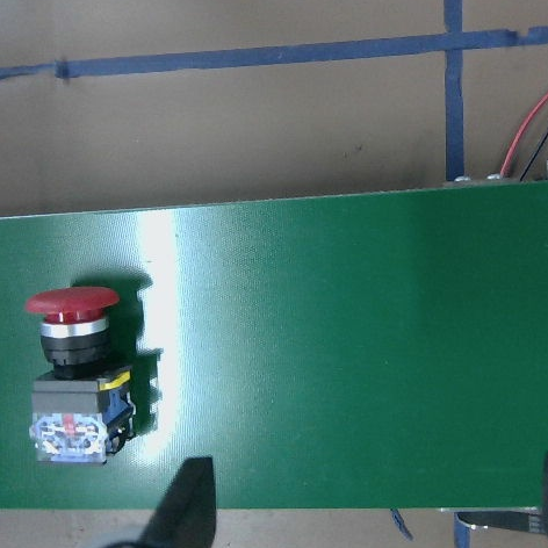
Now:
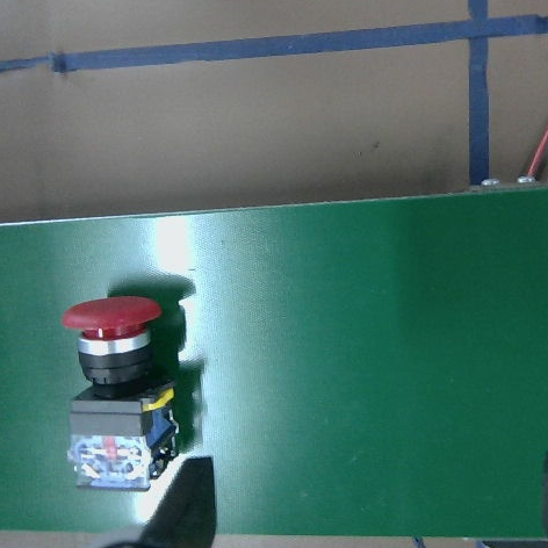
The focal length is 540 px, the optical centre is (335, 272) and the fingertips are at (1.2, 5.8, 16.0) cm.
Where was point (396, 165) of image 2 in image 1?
[378, 166]
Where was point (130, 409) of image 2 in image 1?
[87, 388]
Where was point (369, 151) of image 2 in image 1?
[353, 153]
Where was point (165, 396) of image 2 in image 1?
[121, 377]
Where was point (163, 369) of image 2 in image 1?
[121, 355]
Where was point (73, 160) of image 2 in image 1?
[73, 160]
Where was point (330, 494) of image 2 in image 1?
[309, 471]
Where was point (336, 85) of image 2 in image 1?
[322, 92]
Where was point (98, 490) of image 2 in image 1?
[58, 465]
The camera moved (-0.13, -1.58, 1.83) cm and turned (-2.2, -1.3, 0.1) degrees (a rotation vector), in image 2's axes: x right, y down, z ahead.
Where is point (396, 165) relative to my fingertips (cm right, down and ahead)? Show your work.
Same point in image 1: (378, 166)
Lens distortion: small
Without the rotation = (378, 166) rotated by (2.2, 1.3, -0.1) degrees = (391, 144)
Disparity in y = 144 − 165 = -21 px
Pixels from centre = 144 − 272 = -128 px
Depth = (focal length × move down − pixels from centre × move ahead) ÷ disparity = (540 × (-1.58) − (-128) × 1.83) ÷ (-21) = (-853.2 − (-234.24)) ÷ (-21) = -618.96 ÷ (-21) = 29.5 cm
Right of the camera = (x − centre x) × depth ÷ focal length = (396 − 335) × 29.5 ÷ 540 = 3.3 cm
Down from the camera = (y − centre y) × depth ÷ focal length = (165 − 272) × 29.5 ÷ 540 = -5.8 cm
From the fingertips = (right, down, depth) − fingertips = (3.3, -5.8, 29.5) − (1.2, 5.8, 16.0) = (2.1, -11.6, 13.5) cm
Between the fingers? no
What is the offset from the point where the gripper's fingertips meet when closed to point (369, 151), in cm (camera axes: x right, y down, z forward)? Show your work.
Same point in image 1: (353, 153)
Lens distortion: small
Without the rotation = (353, 153) rotated by (2.2, 1.3, -0.1) degrees = (365, 131)
Disparity in y = 131 − 151 = -20 px
Pixels from centre = 131 − 272 = -141 px
Depth = (focal length × move down − pixels from centre × move ahead) ÷ disparity = (540 × (-1.58) − (-141) × 1.83) ÷ (-20) = (-853.2 − (-258.03)) ÷ (-20) = -595.17 ÷ (-20) = 29.8 cm
Right of the camera = (x − centre x) × depth ÷ focal length = (369 − 335) × 29.8 ÷ 540 = 1.9 cm
Down from the camera = (y − centre y) × depth ÷ focal length = (151 − 272) × 29.8 ÷ 540 = -6.7 cm
From the fingertips = (right, down, depth) − fingertips = (1.9, -6.7, 29.8) − (1.2, 5.8, 16.0) = (0.7, -12.5, 13.8) cm
Between the fingers? no
